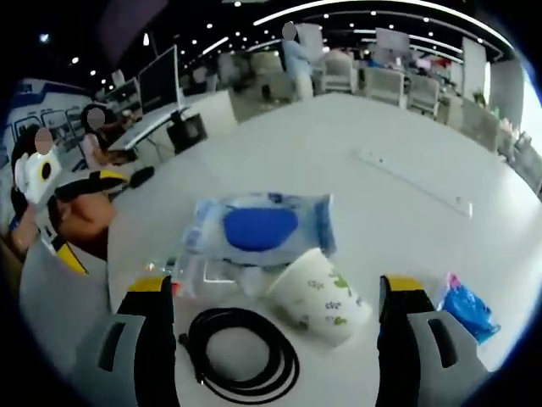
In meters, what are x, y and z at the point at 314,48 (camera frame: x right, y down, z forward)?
(1.016, -3.831, 3.259)

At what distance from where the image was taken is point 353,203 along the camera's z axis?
0.261 meters

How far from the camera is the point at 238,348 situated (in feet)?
0.456

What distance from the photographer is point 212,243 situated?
0.787ft

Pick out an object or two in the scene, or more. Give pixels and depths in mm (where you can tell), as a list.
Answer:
- wipes pack (258, 227): 245 mm
- coiled cable (241, 354)
- cup (319, 296): 122 mm
- small blue bag (468, 307)

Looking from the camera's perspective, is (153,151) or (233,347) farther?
(153,151)

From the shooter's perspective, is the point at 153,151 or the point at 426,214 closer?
the point at 426,214

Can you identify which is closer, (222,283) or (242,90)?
(222,283)

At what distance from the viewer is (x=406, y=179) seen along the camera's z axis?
0.278 metres

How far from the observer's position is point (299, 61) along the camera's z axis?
1.864 m

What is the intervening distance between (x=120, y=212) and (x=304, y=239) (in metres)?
0.479

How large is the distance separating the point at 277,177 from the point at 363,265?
8.69 inches

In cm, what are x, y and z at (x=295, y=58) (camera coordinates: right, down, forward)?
(27.6, -187.7, 183.6)

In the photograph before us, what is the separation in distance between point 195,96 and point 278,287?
2879 mm

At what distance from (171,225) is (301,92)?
8.386 feet

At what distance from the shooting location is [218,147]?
502 mm

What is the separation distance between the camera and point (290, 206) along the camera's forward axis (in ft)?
0.880

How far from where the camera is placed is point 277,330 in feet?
0.467
